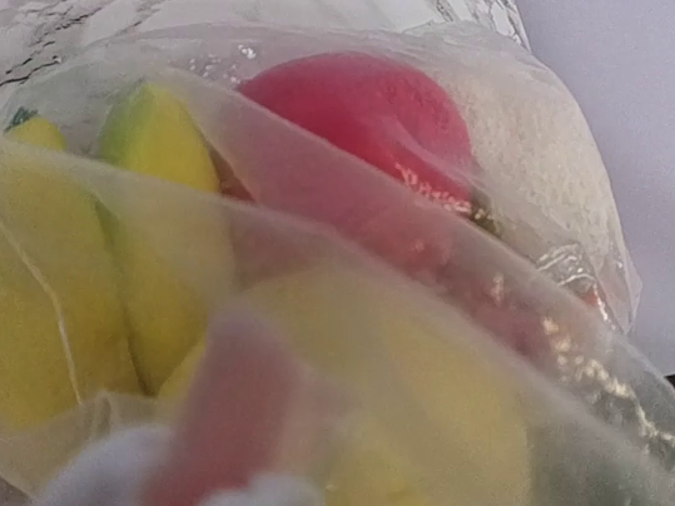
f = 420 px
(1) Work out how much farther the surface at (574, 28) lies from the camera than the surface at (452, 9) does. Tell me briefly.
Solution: By about 11.5cm.
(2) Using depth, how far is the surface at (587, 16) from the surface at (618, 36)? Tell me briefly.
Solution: About 4.3cm, straight-line.
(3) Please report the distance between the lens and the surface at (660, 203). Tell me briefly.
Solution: About 38.0cm from the camera.
